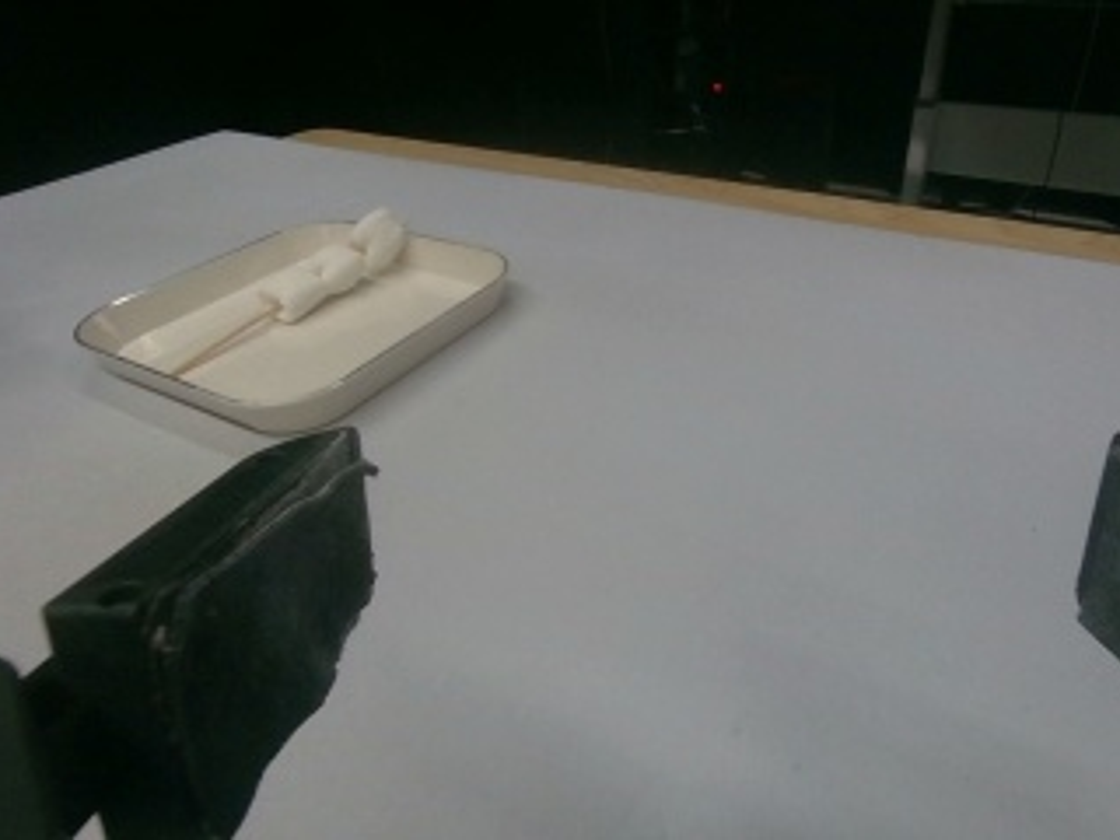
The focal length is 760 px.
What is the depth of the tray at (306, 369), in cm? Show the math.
Actual size: about 15.8 cm
Edges: (155, 390), (486, 248)
Apparent size = sqrt((486 - 155)^2 + (390 - 248)^2) = 360 px
Distance = focal length * actual size / apparent size = 760 * 15.8 / 360 = 33.4 cm
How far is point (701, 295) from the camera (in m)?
0.372
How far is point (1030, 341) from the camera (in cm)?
32.6
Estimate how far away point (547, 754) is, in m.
0.180
